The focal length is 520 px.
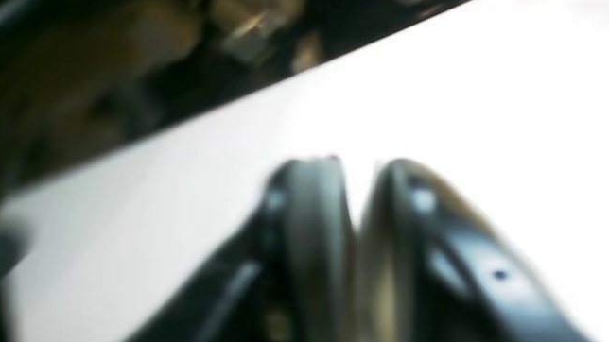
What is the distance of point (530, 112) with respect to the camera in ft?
1.621

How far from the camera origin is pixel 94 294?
452mm

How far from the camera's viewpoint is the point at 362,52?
602mm

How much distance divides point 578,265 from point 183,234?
1.100ft

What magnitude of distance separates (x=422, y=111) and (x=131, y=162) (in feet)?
0.981

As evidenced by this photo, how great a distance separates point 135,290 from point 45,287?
0.084 meters

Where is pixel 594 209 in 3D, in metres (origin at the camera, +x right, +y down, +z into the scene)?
(0.241, 0.031, 0.407)

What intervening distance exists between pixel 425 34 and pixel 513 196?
0.250 metres

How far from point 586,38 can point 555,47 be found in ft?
0.123

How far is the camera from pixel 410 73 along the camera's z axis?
565 mm

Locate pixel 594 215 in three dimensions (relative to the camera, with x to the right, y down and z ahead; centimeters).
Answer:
(23.9, 3.6, 40.3)

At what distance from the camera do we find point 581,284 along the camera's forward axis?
36.6 cm

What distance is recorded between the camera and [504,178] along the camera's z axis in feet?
1.470

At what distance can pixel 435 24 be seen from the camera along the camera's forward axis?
0.614 meters

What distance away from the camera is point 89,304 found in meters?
0.447

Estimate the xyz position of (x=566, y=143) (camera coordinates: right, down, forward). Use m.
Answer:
(0.242, -0.026, 0.460)

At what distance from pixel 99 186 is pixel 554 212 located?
0.429 metres

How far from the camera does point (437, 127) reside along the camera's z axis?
50.5 cm
